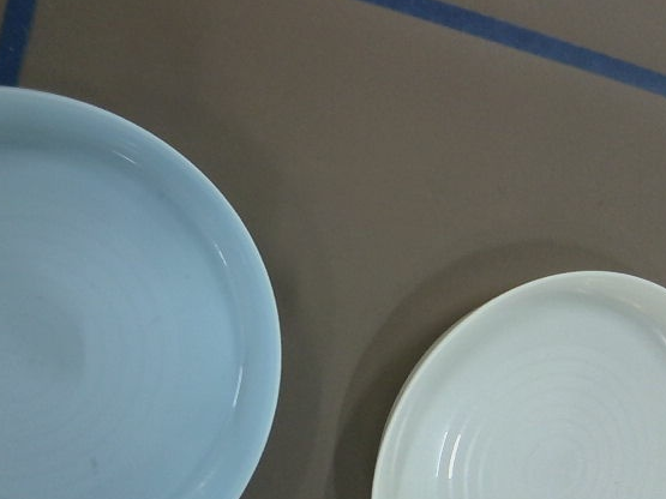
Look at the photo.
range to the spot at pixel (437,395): 22.8cm
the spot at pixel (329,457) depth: 22.2cm
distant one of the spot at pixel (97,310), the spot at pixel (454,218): The spot at pixel (454,218)
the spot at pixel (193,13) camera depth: 20.1cm
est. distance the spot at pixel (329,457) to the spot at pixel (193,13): 17.5cm
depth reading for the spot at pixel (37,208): 18.7cm
